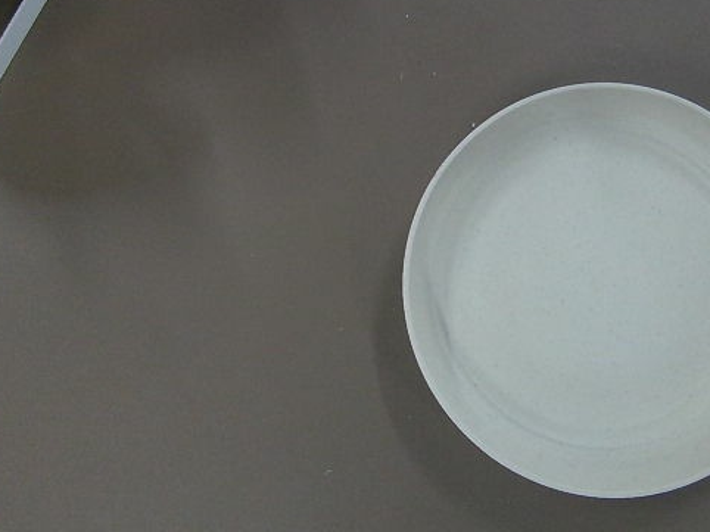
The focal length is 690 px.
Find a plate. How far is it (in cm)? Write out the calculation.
Position in the image: (612, 289)
Endpoints: (609, 83), (609, 497)
Size in the image = 497 − 83 = 414 px
Real size ≈ 20.4 cm
Depth = focal length × real size ÷ size in the image = 690 × 20.4 ÷ 414 = 34.0 cm
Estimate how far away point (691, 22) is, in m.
0.377
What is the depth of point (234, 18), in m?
0.380
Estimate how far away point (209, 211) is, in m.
0.365
